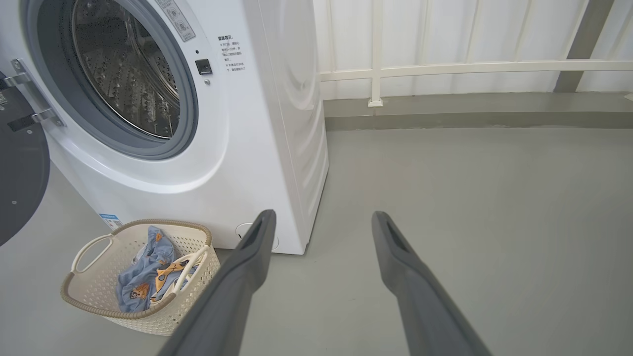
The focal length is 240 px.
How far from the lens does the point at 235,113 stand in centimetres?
38.4

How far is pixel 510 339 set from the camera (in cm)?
40.2

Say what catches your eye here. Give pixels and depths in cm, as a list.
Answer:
- white washing machine (257, 149): 41.8 cm
- low grey kerb (470, 107): 104.7 cm
- cream basket (89, 292): 49.5 cm
- white railing (470, 69): 100.6 cm

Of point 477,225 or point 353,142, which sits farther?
point 353,142

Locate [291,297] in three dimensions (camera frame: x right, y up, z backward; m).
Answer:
(-0.053, -0.258, -0.518)

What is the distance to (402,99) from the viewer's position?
1.22m

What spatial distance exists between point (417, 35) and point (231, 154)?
999mm

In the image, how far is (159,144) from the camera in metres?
0.51

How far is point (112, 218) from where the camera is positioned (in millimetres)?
642

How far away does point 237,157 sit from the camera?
43.7 centimetres

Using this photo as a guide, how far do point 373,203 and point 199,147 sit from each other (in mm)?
492

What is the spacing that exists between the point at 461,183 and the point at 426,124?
403 mm

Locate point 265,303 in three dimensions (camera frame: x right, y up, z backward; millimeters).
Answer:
(-107, -270, -516)

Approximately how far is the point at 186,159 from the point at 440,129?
1001 mm

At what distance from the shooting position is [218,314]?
5.9 centimetres

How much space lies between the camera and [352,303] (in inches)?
19.39

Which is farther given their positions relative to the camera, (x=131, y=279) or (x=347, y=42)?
(x=347, y=42)
